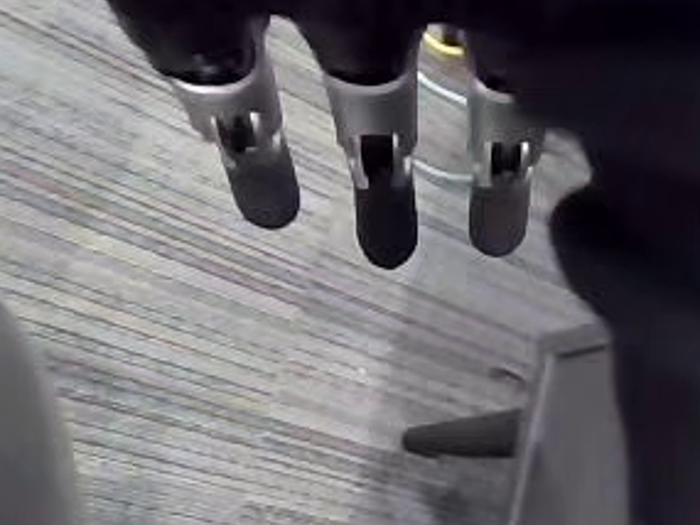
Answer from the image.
Query: Out of the surface at 639,249 and the surface at 45,35, which is closer in?
(A) the surface at 639,249
(B) the surface at 45,35
Result: A
Query: The surface at 666,266 — depth?
(A) 6.5 cm
(B) 1.6 cm
(C) 3.2 cm
(D) 0.8 cm
Result: A
Query: If you measured straight from the surface at 639,249 to the surface at 45,35 with a ruler, what would you get?
(A) 27.9 cm
(B) 128.8 cm
(C) 59.9 cm
(D) 13.0 cm
Result: C
Query: How far from the camera would you say the surface at 490,307 is?
(A) 32.6 cm
(B) 67.4 cm
Result: B
Query: what depth is the surface at 219,425 at
(A) 119.5 cm
(B) 27.7 cm
(C) 57.5 cm
Result: C
Query: what is distance of the surface at 300,298 to the camera
(A) 109.0 cm
(B) 61.6 cm
Result: B
